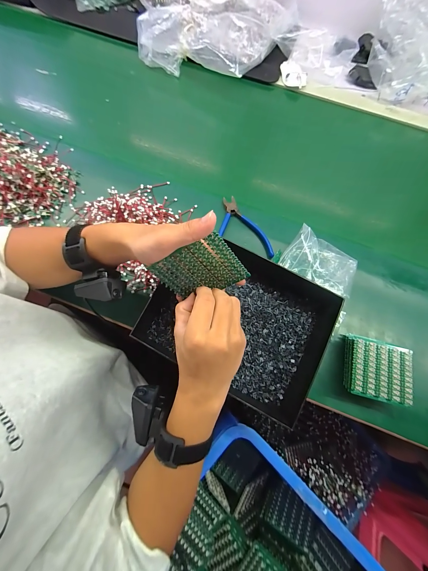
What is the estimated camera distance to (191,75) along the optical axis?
59.4 cm

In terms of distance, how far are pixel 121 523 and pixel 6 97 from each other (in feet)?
3.894

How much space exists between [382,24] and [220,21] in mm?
430

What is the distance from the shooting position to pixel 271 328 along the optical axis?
13.41 inches

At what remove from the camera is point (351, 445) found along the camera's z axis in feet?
2.170

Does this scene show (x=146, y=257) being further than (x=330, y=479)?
No

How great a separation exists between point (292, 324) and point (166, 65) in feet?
2.306

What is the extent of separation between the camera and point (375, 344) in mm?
342

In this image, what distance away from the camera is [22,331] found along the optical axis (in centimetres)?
27.1

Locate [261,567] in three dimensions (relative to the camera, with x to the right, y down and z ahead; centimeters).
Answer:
(8.5, 50.2, 39.6)

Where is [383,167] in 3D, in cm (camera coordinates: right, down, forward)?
(50.1, -35.0, 65.9)

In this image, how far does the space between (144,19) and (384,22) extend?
61.6cm

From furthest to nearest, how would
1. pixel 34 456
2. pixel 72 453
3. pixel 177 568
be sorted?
pixel 177 568 > pixel 72 453 > pixel 34 456

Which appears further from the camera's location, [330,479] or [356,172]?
[356,172]

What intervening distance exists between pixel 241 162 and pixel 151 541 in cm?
82.5

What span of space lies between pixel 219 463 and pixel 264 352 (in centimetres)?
33.4

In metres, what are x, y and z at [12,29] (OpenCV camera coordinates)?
(-0.555, -0.702, 0.612)

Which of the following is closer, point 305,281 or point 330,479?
point 305,281

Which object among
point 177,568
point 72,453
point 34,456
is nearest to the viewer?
point 34,456

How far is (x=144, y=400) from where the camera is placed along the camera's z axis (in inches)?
10.10

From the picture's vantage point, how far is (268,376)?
1.080 ft

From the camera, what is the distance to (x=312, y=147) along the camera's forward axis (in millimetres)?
655

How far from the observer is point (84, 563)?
0.181 metres
